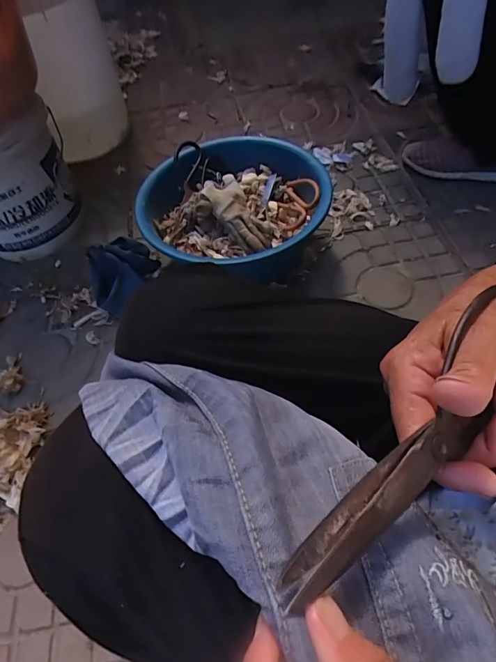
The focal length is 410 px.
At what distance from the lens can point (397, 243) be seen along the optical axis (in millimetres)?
749

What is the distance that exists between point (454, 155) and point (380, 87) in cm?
25.2

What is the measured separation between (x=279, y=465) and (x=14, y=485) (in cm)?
54.5

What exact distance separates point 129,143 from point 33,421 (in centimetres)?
70.8

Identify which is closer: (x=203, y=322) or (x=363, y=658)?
(x=363, y=658)

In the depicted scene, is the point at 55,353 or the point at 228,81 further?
the point at 228,81

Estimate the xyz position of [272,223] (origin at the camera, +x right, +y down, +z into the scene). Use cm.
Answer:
(4.3, -18.7, 70.6)

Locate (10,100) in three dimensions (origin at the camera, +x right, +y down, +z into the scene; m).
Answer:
(-0.368, -0.358, 0.632)

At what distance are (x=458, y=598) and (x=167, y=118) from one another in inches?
43.99

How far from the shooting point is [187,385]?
0.236 metres

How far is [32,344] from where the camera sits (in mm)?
728

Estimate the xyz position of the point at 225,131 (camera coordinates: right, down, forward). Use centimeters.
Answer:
(-5.6, -49.6, 101.1)

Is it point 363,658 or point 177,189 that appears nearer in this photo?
point 363,658

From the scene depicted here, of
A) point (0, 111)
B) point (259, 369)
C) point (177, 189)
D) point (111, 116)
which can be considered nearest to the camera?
point (259, 369)

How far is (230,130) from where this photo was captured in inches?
39.35

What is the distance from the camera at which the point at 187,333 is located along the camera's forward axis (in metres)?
0.269

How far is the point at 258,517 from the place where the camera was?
0.161 meters

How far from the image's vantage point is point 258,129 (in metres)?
0.952

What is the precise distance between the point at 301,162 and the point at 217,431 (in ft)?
2.073

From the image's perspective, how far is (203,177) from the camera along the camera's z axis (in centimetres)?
77.9

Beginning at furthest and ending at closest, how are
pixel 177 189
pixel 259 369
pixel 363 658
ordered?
pixel 177 189, pixel 259 369, pixel 363 658

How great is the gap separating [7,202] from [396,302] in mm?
700

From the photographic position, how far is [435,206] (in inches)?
30.33
